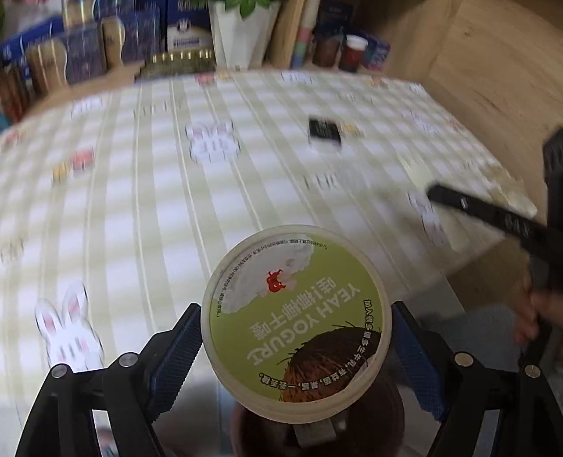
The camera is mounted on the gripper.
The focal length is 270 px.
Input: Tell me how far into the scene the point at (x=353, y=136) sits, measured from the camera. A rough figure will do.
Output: 0.43 m, roughly.
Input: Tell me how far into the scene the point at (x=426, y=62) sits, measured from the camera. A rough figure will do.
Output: 0.68 m, roughly.
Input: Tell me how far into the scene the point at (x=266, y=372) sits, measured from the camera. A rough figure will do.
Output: 0.09 m, roughly.
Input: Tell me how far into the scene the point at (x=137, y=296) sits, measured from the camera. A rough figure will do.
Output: 0.22 m, roughly.
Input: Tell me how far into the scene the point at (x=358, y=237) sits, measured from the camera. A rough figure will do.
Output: 0.30 m, roughly.
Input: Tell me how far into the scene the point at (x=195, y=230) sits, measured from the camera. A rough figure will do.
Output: 0.27 m, roughly.
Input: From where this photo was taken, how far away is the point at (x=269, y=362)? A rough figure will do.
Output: 0.09 m.
